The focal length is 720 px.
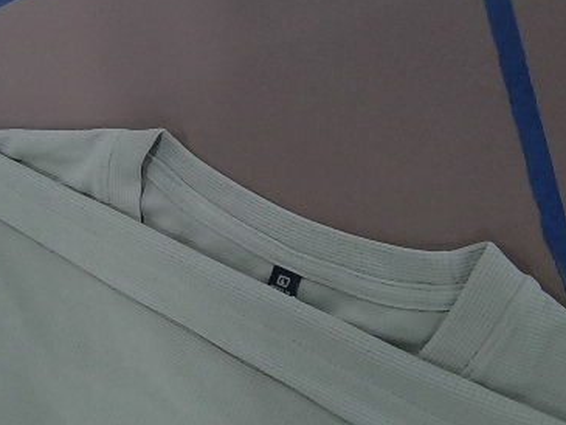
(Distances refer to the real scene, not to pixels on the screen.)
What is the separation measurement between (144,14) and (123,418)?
8.18 inches

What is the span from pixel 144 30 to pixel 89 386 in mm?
189

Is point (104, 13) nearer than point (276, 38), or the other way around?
point (276, 38)

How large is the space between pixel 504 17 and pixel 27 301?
0.28 m

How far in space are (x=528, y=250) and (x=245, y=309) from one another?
0.418 feet

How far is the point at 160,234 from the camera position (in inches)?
14.14

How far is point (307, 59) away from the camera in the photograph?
32.9 centimetres

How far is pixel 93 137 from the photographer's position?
36.4 cm

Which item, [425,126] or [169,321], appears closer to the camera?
[425,126]

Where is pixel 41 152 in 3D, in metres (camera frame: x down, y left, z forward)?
(-0.032, 0.131, 0.377)

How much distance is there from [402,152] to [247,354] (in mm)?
120

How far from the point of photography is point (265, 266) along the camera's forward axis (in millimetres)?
346

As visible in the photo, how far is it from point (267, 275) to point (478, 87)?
126mm

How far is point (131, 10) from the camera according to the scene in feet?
1.17

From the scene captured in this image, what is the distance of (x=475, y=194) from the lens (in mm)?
312

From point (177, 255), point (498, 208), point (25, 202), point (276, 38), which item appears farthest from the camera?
point (25, 202)

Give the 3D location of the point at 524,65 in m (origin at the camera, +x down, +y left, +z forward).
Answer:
(-0.059, -0.097, 0.302)

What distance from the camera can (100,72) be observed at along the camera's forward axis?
1.196 feet

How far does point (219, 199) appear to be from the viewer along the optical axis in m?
0.35

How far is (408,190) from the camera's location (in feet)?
1.05

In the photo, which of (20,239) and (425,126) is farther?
(20,239)

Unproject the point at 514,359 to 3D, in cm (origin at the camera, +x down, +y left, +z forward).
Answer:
(6.1, -9.6, 31.0)

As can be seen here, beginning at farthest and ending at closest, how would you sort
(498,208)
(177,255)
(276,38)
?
(177,255)
(276,38)
(498,208)
